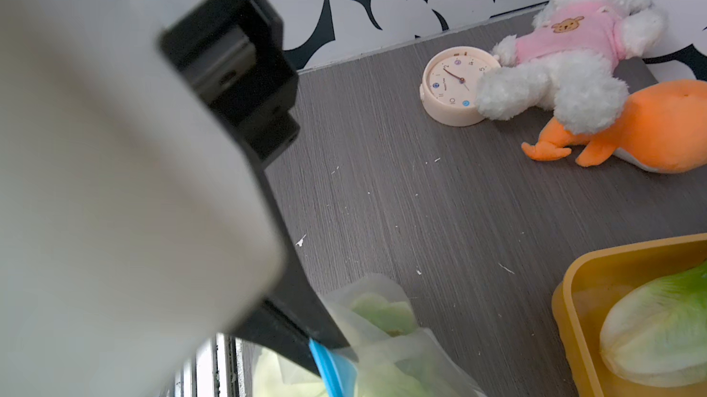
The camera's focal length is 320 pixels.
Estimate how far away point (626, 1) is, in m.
0.451
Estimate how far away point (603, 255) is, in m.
0.348
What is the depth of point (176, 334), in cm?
6.1
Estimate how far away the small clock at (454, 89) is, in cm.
52.5
